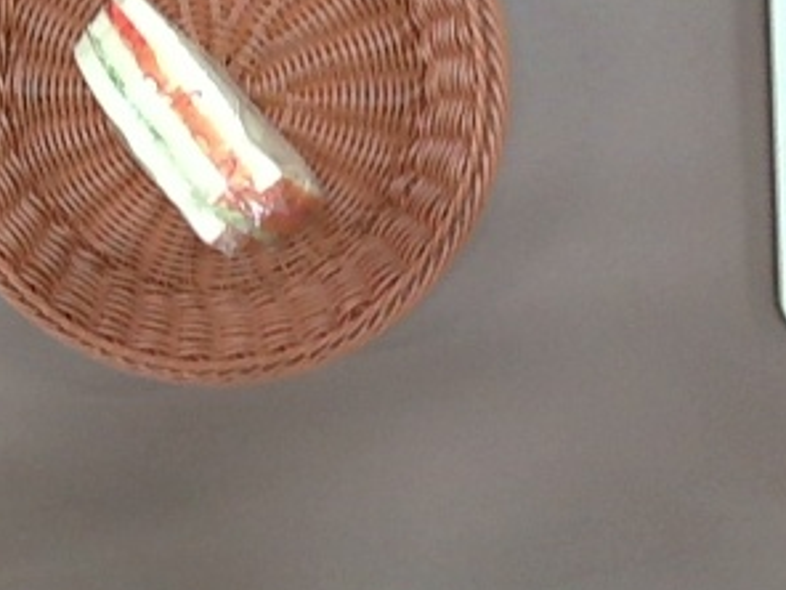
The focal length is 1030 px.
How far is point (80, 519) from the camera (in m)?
0.636
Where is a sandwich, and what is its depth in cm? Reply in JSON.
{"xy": [200, 115], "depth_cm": 46.6}
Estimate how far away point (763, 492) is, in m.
0.635
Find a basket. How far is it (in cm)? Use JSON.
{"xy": [9, 219], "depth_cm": 54.5}
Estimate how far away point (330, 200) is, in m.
0.562
